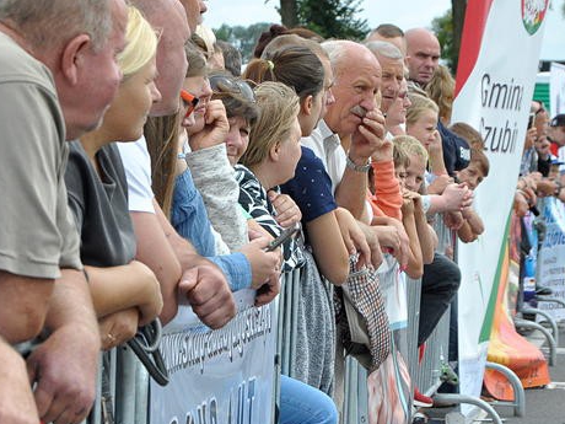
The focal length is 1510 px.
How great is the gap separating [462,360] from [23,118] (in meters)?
6.28

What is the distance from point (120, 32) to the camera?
3304 mm

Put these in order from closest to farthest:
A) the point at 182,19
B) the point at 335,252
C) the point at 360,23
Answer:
the point at 182,19, the point at 335,252, the point at 360,23

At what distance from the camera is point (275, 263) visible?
427cm

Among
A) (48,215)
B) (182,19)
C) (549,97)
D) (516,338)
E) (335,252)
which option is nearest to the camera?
(48,215)

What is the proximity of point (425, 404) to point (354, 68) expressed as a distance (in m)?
2.66

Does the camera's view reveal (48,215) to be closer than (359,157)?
Yes

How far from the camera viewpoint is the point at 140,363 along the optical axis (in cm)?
331

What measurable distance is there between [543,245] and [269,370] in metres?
10.6

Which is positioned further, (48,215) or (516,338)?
(516,338)

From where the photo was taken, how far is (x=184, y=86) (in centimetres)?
440

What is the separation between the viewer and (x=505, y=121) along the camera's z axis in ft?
30.4

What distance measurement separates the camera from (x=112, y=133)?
3523mm

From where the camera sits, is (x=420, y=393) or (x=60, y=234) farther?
(x=420, y=393)

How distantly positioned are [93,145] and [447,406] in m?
5.81

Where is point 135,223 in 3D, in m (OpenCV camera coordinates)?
(-0.36, 0.03, 3.67)

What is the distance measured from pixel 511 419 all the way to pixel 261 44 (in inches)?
156

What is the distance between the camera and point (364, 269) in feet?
18.9

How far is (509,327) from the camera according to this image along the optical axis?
11208mm

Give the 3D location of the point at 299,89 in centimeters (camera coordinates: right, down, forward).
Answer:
(6, -47, 577)

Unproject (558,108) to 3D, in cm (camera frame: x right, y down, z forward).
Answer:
(371, -139, 2066)

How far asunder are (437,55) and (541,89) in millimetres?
12951

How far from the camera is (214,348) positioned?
380cm
